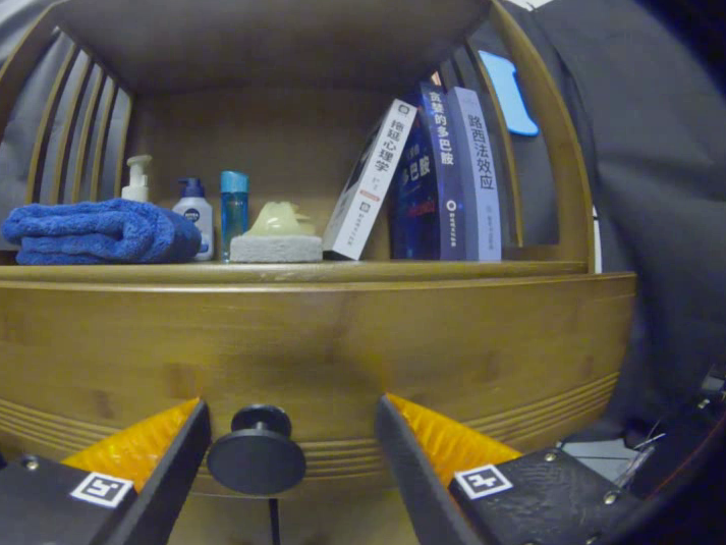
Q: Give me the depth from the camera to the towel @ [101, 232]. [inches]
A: 8.0 inches
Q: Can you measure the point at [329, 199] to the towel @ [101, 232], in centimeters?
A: 40.0 centimeters
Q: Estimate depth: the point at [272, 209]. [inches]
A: 10.8 inches
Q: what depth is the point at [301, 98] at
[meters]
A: 0.540 meters
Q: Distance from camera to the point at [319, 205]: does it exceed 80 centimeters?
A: no
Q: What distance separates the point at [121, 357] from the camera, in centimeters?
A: 13.7 centimeters
